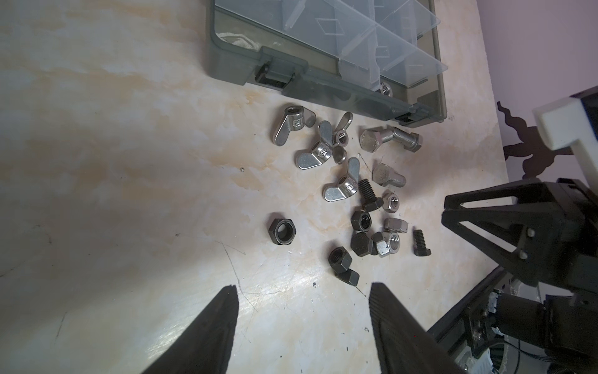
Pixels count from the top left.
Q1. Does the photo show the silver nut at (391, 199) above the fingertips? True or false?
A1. True.

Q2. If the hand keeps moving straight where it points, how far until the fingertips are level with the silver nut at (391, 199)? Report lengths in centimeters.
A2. Around 16.1 centimeters.

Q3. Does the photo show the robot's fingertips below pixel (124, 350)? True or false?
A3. False.

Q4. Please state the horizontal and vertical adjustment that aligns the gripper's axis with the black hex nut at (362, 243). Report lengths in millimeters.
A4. Right by 65 millimeters, down by 66 millimeters.

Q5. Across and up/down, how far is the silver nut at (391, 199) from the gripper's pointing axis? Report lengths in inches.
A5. Right by 4.5 inches, down by 1.9 inches.

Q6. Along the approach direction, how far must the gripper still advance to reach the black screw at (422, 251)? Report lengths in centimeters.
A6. Around 14.7 centimeters.

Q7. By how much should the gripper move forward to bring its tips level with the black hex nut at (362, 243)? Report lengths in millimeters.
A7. Around 105 millimeters.

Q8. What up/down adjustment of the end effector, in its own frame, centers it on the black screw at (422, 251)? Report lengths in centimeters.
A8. Down by 11.7 centimeters.

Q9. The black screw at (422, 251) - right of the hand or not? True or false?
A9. True.

